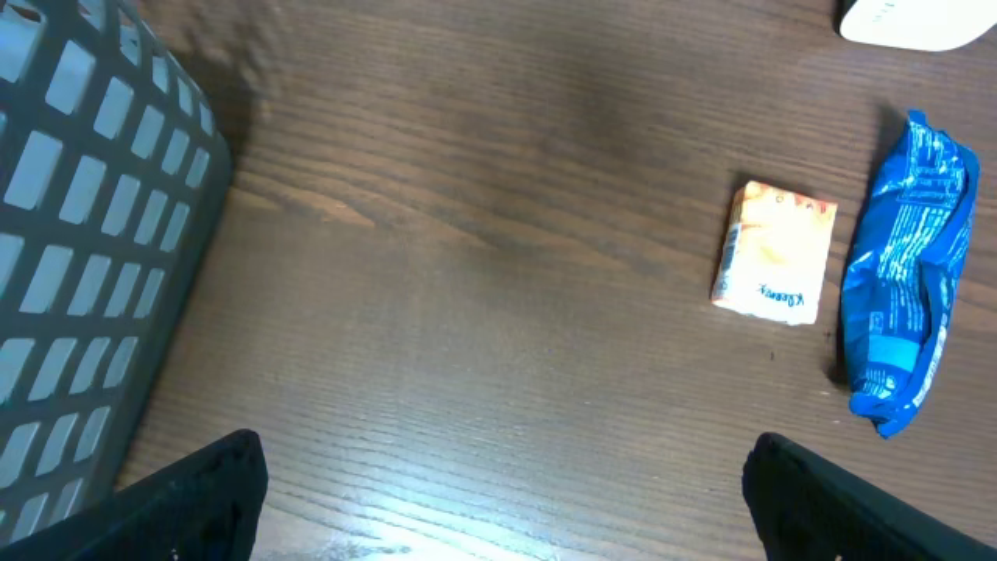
Relative to the hand, does the blue packet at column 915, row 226 fall on the left or right?
Right, judging by the image.

Report the distance the blue packet lies ahead of the fingertips along the gripper's heading.
8.4 inches from the fingertips.

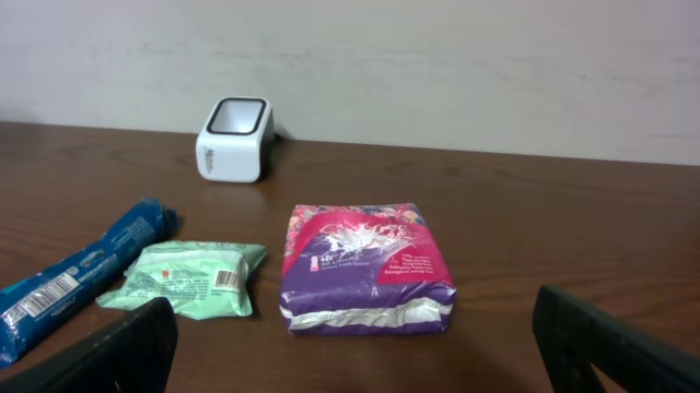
Relative to the hand, does the blue packet at column 39, row 301 fall on the left or right?
Left, judging by the image.

Report the distance the mint packet at column 190, row 272 lies ahead of the fingertips along the gripper's heading.
6.8 inches from the fingertips.

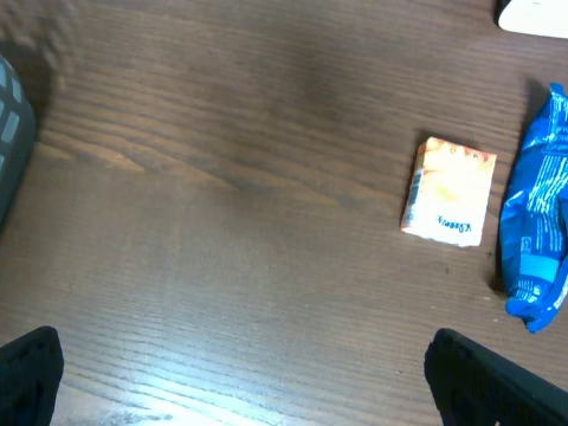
Relative to the hand, does the blue packet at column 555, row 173 fall on the left or right?
Right, judging by the image.

Report the distance the blue packet lies ahead of the fingertips along the gripper's heading.
8.4 inches from the fingertips.

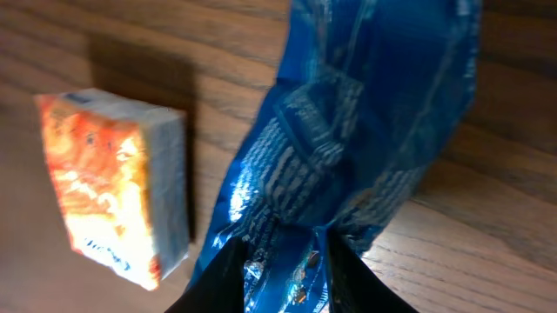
Relative to the hand, does the blue packet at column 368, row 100 fall on the left or right?
Right, judging by the image.

